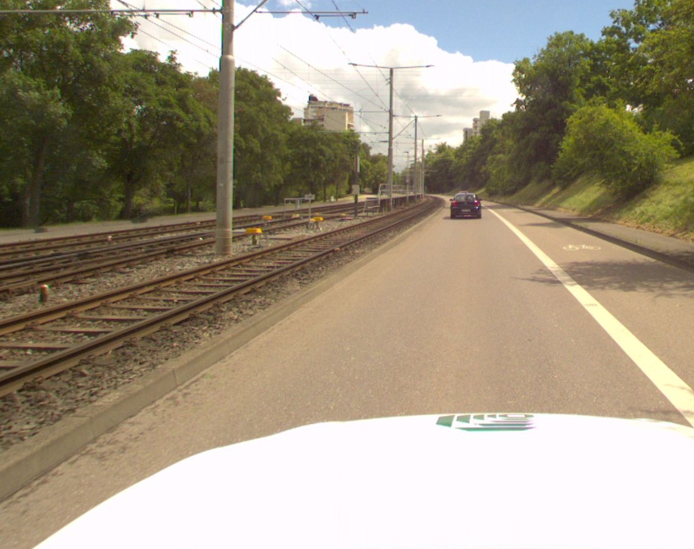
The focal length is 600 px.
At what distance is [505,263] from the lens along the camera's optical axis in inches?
488

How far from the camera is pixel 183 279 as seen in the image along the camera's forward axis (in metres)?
11.1

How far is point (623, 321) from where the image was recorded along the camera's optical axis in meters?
6.61

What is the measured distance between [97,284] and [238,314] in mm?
4275

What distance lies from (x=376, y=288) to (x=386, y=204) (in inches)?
1446

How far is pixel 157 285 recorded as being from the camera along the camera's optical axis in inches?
406

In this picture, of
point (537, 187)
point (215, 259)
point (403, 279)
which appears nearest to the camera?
point (403, 279)

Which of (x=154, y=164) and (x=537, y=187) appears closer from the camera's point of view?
(x=154, y=164)

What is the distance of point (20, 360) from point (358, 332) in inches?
122

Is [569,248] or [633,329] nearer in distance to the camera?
[633,329]

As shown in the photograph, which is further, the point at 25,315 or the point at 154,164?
the point at 154,164

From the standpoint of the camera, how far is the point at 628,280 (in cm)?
942

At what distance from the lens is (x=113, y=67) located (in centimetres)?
2596

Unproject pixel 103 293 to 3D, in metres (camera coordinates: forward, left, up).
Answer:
(9.13, 3.15, -0.19)

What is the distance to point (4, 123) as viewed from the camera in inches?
942

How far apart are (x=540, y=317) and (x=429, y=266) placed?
531cm

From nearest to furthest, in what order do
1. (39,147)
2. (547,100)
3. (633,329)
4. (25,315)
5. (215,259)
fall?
(633,329) → (25,315) → (215,259) → (39,147) → (547,100)

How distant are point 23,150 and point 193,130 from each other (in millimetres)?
9383

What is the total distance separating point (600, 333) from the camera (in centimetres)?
614

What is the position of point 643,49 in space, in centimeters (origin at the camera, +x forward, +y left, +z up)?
(1113, -617, 460)

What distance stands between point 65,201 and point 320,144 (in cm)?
2571

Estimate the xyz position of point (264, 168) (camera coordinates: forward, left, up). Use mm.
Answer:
(54105, 6782, 9196)

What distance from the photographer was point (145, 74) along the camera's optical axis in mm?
32264
